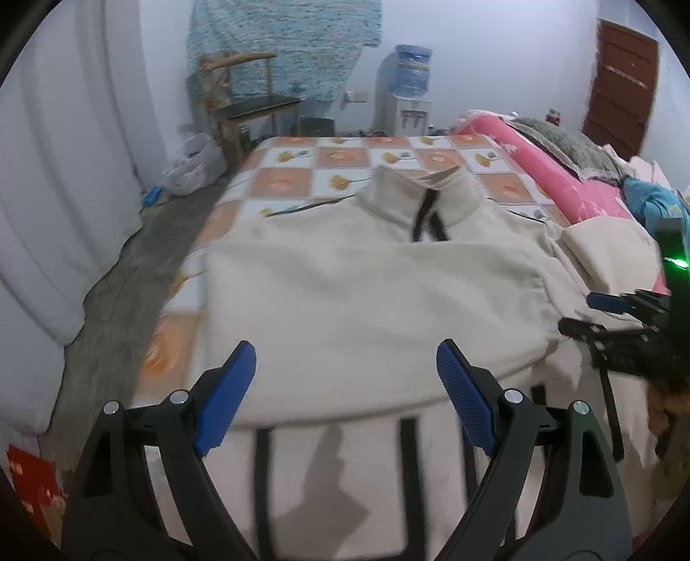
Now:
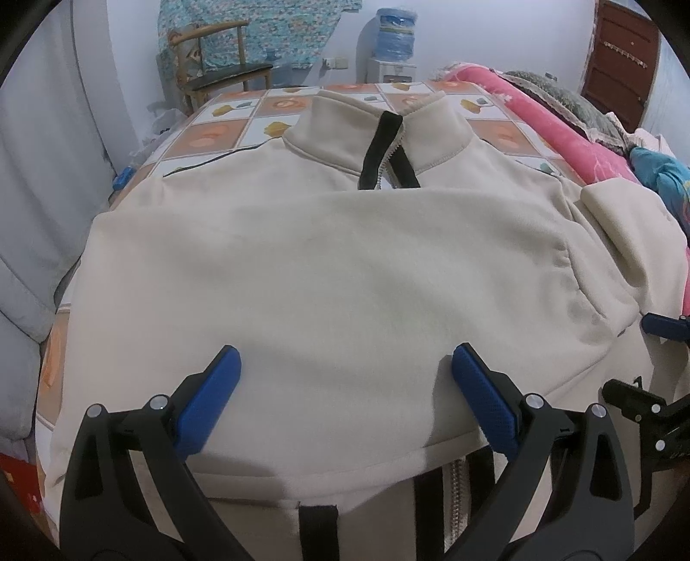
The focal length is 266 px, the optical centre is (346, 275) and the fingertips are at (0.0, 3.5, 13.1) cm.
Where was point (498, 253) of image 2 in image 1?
[495, 281]
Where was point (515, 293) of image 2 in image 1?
[505, 304]
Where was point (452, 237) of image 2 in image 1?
[469, 271]
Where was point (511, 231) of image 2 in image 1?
[504, 267]
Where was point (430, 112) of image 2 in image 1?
[456, 185]
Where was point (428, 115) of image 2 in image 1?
[455, 187]
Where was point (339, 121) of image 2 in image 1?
[398, 192]
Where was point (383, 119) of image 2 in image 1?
[427, 194]
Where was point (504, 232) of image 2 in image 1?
[500, 268]
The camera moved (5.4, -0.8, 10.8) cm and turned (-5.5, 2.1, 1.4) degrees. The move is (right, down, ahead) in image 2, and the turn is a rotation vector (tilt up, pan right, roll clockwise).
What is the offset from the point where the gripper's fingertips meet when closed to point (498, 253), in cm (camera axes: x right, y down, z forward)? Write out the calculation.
Same point in image 1: (495, 281)
Lens distortion: too large to triangulate
Estimated depth ≈ 14.4 cm
Right of the camera ≈ 9.3 cm
Down from the camera ≈ -1.3 cm
From the fingertips = (right, down, depth) - fingertips = (9.3, -1.3, 14.4) - (0.0, 3.5, 13.1) = (9.3, -4.8, 1.3) cm
Would the fingertips close on that exact spot? no
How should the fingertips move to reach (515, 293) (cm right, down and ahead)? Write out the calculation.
Same point in image 1: (505, 304)
Lens distortion: too large to triangulate
Estimated depth ≈ 13.8 cm
Right of the camera ≈ 10.3 cm
Down from the camera ≈ 1.1 cm
From the fingertips = (right, down, depth) - fingertips = (10.3, 1.1, 13.8) - (0.0, 3.5, 13.1) = (10.3, -2.4, 0.7) cm
Would the fingertips close on that exact spot? no
